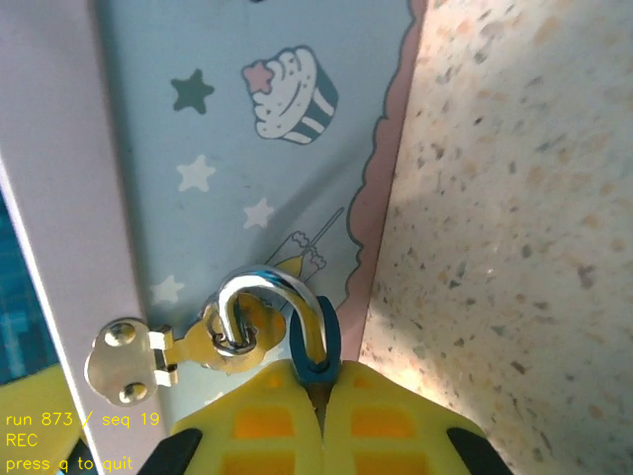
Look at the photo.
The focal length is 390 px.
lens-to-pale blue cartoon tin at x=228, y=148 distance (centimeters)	7.2
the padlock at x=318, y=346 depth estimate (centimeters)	8.2
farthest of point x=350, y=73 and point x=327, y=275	point x=327, y=275
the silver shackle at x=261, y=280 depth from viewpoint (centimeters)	7.8
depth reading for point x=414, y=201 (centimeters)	8.9
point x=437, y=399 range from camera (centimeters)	9.4
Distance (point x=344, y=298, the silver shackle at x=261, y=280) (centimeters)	3.4
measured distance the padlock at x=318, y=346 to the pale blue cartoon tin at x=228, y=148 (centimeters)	4.4
